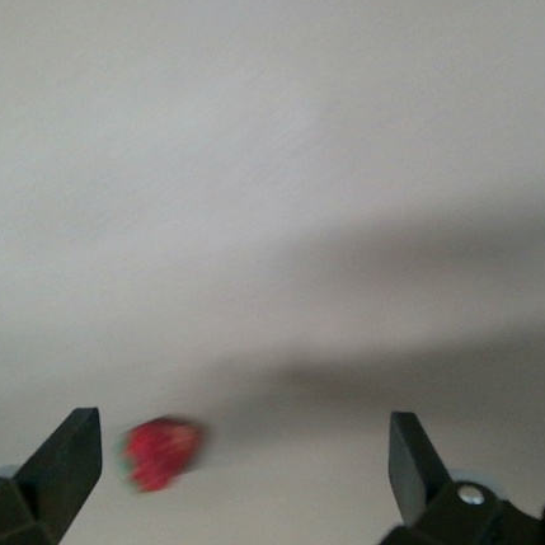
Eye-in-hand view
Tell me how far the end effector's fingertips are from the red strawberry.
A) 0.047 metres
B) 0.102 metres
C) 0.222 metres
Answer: B
